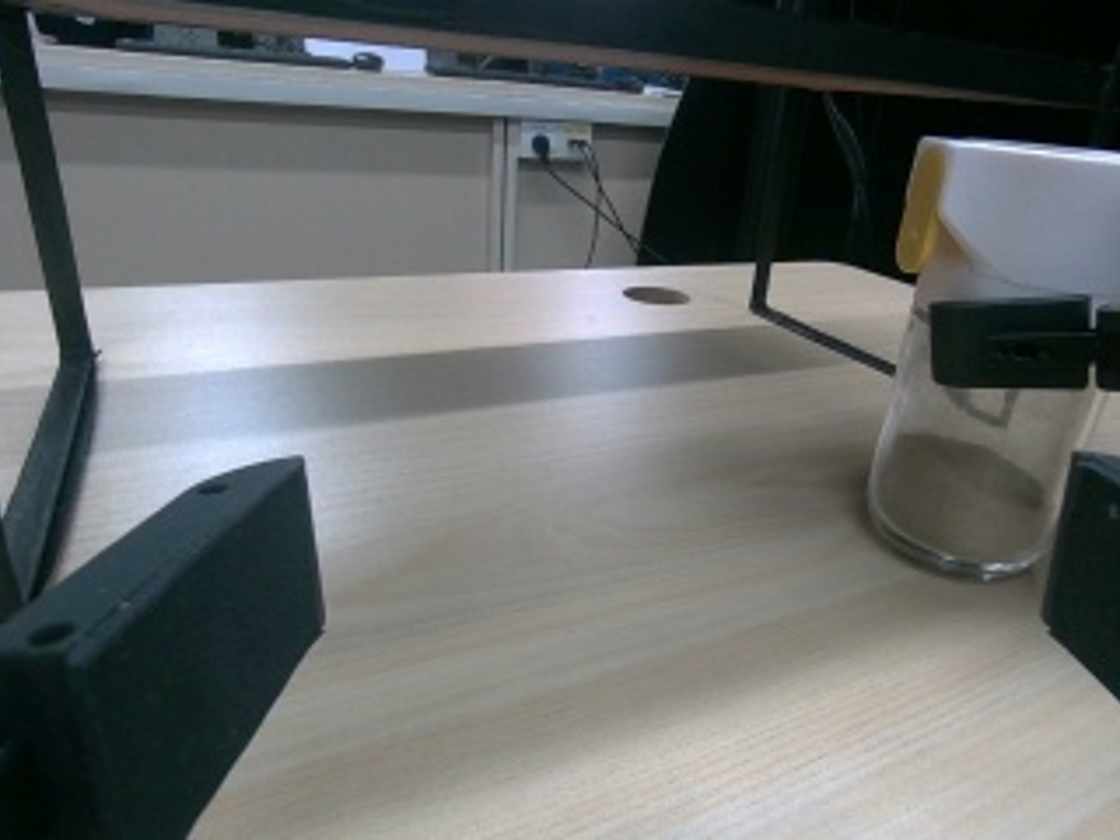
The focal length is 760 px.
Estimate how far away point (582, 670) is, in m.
0.227
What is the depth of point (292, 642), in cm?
8.6
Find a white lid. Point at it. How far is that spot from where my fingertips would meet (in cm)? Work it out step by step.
Where the fingertips would meet: pixel (684, 471), depth ≈ 11.4 cm
White lid: pixel (1034, 218), depth ≈ 22.0 cm
Ahead = object depth - fingertip depth = 22.0 - 11.4 = 10.6 cm
Right of the fingertips ≈ 11.1 cm
Down from the fingertips ≈ -6.6 cm
Straight-line distance = sqrt(ahead^2 + right^2 + down^2) = sqrt(10.6^2 + 11.1^2 + (-6.6)^2) = 16.7 cm
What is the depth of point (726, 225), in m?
1.705
